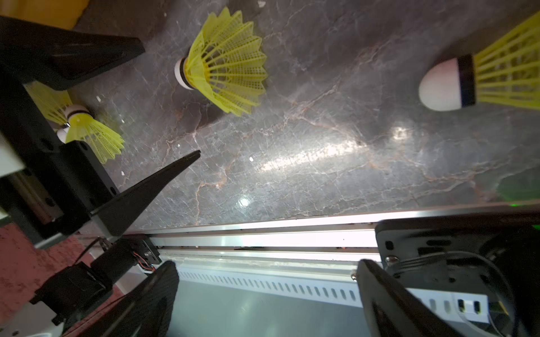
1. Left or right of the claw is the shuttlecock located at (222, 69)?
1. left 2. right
1. left
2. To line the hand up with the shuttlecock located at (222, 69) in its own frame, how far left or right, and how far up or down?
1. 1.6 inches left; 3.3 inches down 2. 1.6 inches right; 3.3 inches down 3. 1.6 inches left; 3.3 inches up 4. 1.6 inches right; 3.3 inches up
3. 1.6 inches left; 3.3 inches up
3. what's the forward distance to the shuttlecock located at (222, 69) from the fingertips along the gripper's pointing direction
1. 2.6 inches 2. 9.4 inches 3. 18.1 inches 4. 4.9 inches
4. 4.9 inches
